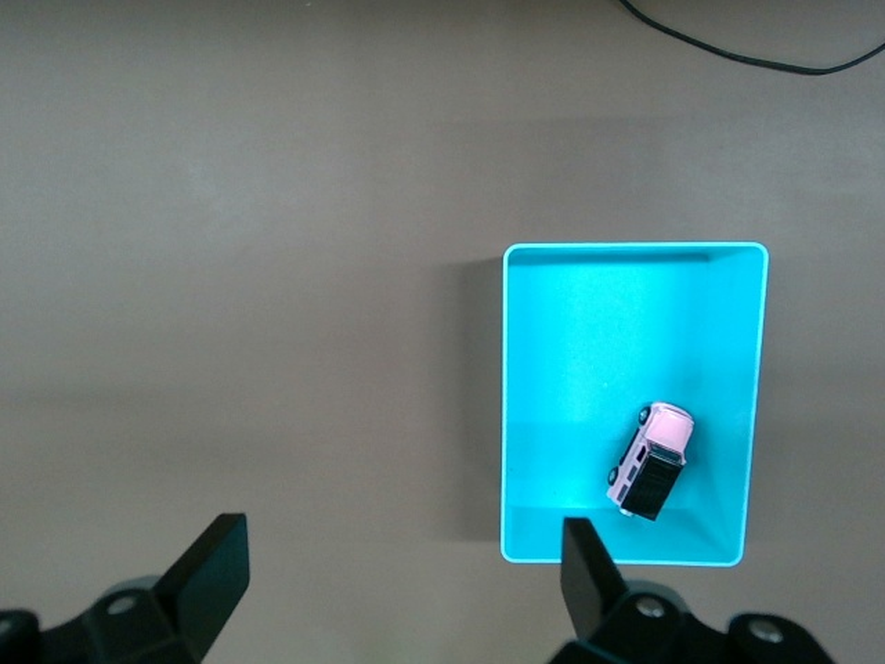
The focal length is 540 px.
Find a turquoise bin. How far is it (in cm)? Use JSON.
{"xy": [616, 328], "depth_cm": 61.4}
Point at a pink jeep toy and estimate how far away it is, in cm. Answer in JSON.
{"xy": [643, 476], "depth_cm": 56.4}
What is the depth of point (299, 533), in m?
0.672
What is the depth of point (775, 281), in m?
0.597
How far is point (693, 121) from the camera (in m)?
0.580
